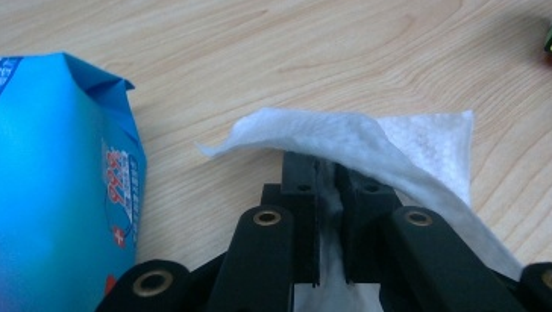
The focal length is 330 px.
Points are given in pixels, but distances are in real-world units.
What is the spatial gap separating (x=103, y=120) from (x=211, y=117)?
52 millimetres

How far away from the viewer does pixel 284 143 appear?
0.116 m

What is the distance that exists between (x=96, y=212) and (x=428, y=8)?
221 millimetres

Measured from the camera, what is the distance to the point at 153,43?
8.15 inches

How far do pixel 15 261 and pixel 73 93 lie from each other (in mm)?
50

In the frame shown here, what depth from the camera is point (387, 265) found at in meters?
0.071

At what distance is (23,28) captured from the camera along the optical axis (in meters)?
0.227

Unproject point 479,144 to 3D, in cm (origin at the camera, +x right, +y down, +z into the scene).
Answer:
(9.3, -0.5, 14.5)

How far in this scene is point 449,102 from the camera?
162 mm

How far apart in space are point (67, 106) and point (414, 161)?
0.399 ft

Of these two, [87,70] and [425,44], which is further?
[425,44]

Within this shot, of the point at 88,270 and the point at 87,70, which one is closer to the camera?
the point at 88,270

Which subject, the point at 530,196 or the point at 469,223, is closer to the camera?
the point at 469,223

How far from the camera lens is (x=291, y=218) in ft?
0.234

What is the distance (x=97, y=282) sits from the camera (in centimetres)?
8.9

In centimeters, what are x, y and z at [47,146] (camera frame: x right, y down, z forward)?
(-5.9, -0.3, 8.8)

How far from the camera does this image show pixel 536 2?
0.681ft

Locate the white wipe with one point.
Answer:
[366, 146]
